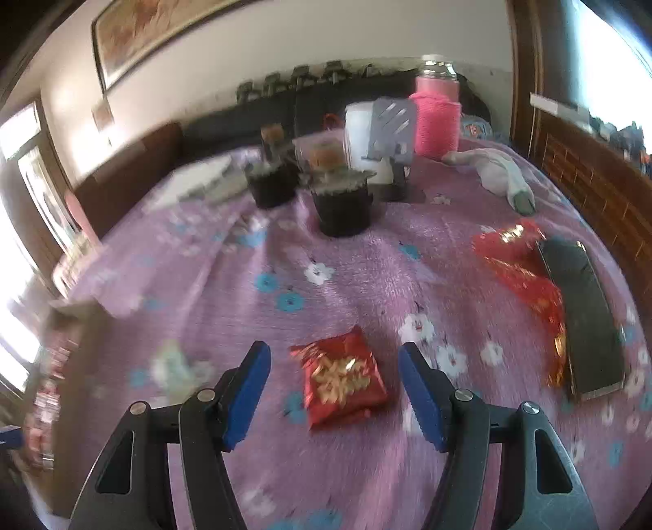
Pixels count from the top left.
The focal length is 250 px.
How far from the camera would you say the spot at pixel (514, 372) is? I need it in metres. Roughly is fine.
0.13

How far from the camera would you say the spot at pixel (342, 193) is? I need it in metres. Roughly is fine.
0.22

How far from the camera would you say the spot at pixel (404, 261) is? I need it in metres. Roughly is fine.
0.20

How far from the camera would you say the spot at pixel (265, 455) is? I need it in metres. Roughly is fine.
0.13

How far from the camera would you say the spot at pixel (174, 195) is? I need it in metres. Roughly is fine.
0.45

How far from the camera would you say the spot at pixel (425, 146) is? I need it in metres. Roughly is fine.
0.34

